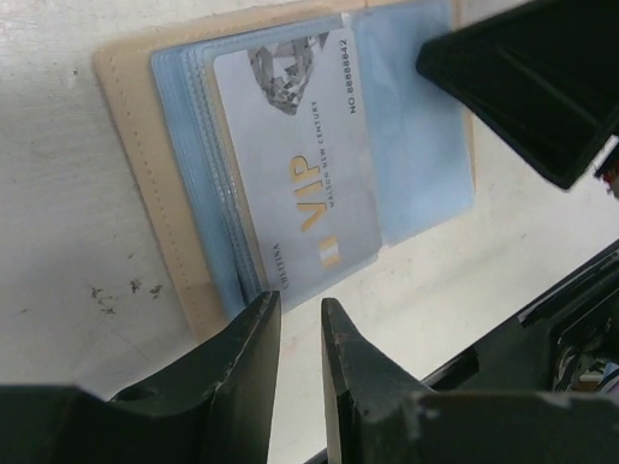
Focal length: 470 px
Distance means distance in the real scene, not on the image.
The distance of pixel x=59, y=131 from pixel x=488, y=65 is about 14.5cm.
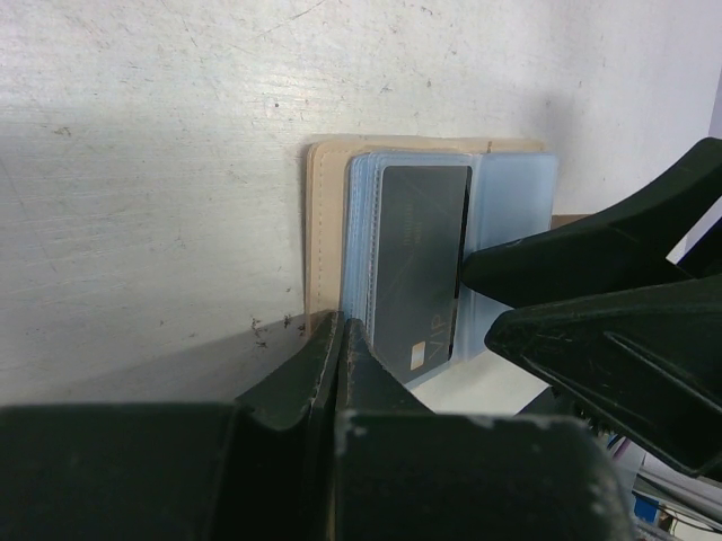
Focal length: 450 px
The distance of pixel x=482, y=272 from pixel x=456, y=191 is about 3.8cm.
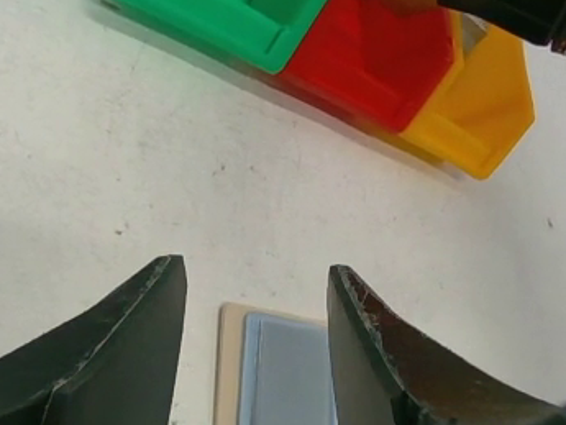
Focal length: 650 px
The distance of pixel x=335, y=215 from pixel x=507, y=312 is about 23.1cm.
